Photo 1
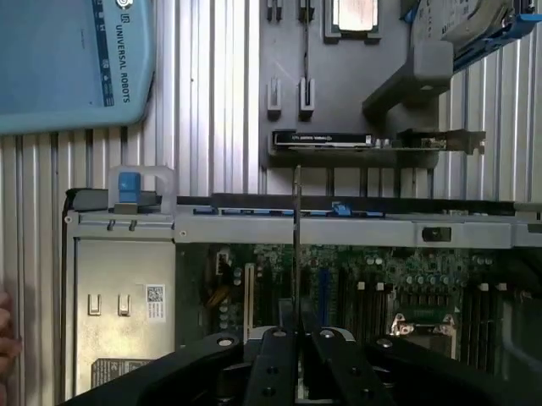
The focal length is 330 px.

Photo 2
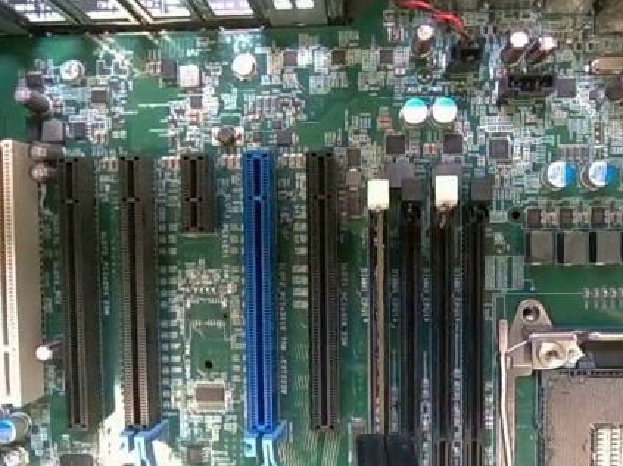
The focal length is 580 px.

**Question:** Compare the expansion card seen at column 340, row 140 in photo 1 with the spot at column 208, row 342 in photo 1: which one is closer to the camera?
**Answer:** The spot at column 208, row 342 in photo 1

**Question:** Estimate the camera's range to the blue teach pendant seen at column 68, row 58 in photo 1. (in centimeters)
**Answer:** 35.0 centimetres

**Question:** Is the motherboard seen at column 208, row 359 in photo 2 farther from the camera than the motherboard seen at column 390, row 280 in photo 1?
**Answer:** Nope

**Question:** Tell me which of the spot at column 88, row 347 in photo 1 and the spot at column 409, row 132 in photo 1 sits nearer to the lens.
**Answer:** The spot at column 88, row 347 in photo 1

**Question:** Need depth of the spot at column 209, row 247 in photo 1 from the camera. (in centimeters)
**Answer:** 35.6 centimetres

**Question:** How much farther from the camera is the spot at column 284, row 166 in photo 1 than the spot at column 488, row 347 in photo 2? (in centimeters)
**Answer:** 20.1 centimetres

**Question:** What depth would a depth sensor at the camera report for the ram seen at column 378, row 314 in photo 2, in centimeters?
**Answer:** 18.5 centimetres

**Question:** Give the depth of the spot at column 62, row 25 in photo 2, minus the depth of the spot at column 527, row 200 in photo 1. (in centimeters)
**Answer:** -19.4 centimetres

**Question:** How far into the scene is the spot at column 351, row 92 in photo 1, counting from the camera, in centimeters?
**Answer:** 37.9 centimetres

